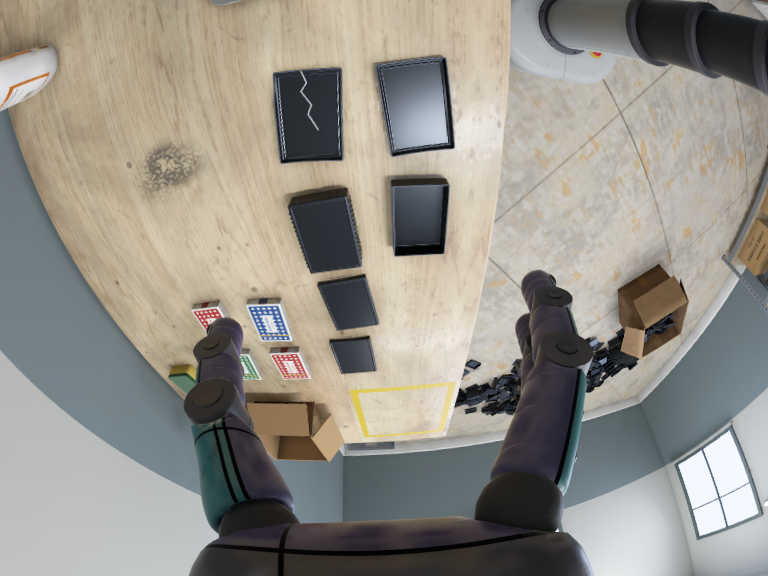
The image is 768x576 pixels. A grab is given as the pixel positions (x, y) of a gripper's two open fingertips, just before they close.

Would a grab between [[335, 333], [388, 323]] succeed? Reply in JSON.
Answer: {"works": false, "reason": "slips"}

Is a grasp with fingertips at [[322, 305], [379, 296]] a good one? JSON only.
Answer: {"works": true}

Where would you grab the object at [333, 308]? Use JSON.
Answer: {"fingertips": [[321, 308], [380, 298]]}

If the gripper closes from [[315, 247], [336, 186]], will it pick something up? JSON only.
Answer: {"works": false, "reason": "finger_hits_object"}

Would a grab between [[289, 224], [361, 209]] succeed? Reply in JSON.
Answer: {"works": true}

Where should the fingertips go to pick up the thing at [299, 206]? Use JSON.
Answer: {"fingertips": [[292, 235], [364, 224]]}

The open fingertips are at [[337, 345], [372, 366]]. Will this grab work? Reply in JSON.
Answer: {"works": false, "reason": "too_narrow"}

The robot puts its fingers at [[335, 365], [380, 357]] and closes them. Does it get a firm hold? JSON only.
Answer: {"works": true}

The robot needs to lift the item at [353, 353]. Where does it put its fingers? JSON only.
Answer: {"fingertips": [[330, 357], [380, 353]]}

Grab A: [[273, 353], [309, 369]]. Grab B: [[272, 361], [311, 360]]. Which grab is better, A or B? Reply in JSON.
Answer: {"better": "B", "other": "too_narrow"}

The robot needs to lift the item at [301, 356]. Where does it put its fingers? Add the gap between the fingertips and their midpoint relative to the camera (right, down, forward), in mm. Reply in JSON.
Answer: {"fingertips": [[261, 347], [310, 350]], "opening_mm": 89, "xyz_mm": [-173, 108, 534]}

